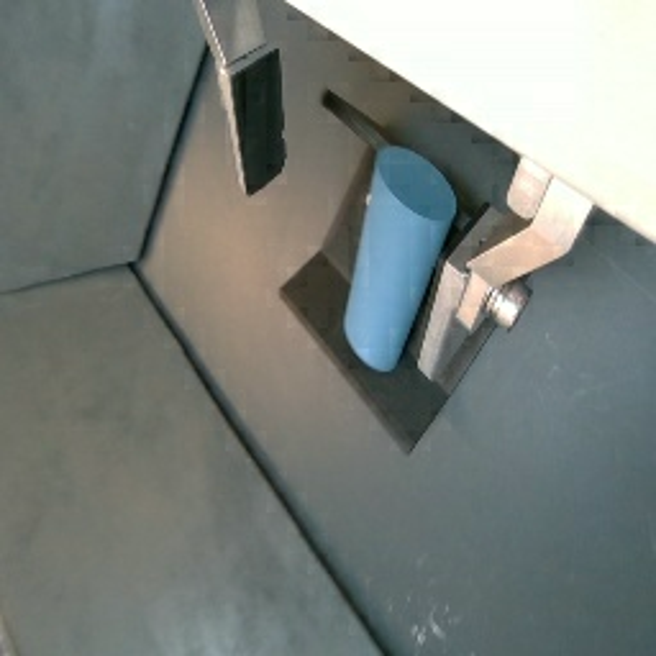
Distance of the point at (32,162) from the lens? Close to 14.1 inches.
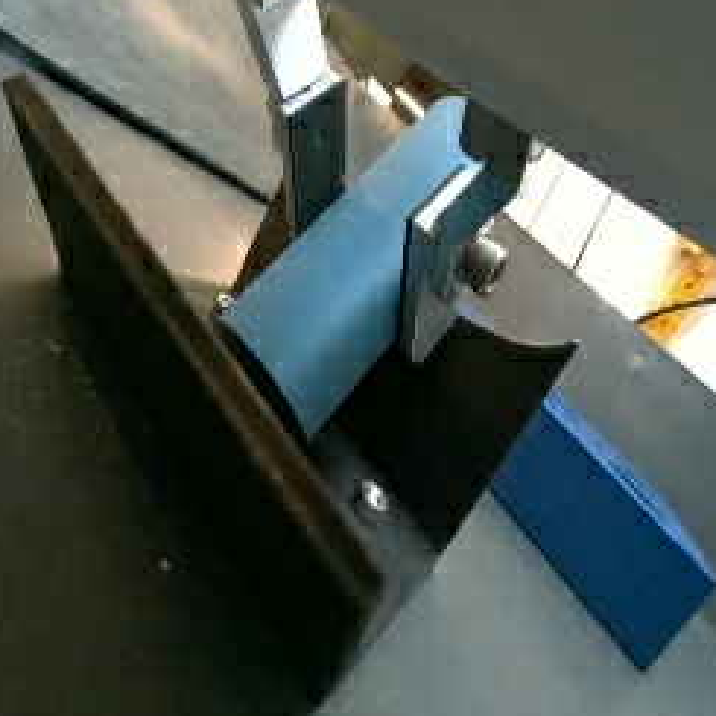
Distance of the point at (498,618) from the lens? Close to 6.6 inches.
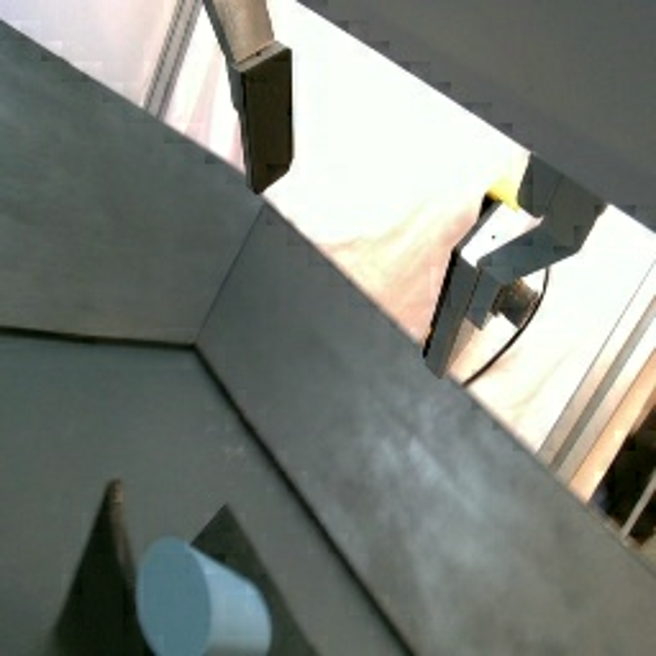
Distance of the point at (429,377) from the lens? Close to 18.3 inches.
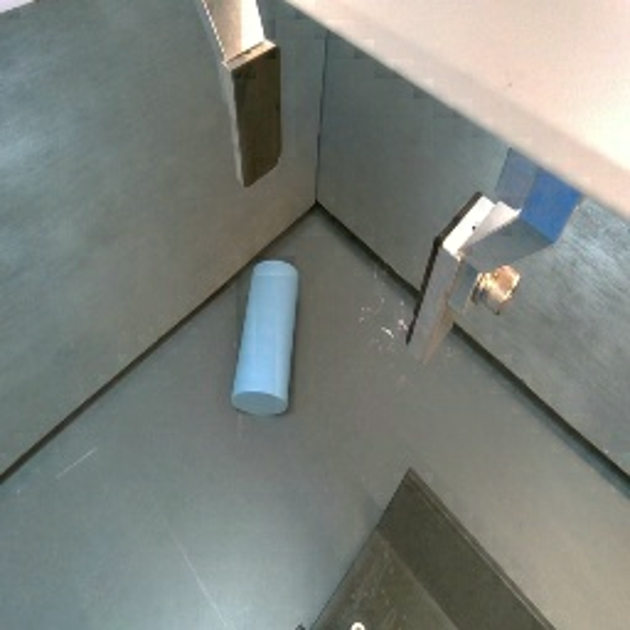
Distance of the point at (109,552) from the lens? Close to 10.2 inches.
